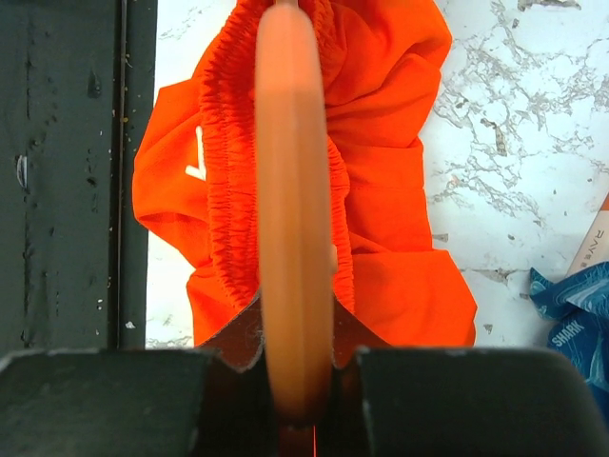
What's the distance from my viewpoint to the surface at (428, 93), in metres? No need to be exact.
Depth: 0.29 m.

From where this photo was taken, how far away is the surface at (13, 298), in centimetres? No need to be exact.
Maybe 28 cm.

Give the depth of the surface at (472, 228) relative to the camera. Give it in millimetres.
Roughly 331 mm from the viewpoint.

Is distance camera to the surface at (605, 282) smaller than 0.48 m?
Yep

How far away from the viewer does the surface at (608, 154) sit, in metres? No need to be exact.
Close to 0.35 m.

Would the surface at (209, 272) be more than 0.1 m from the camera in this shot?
Yep

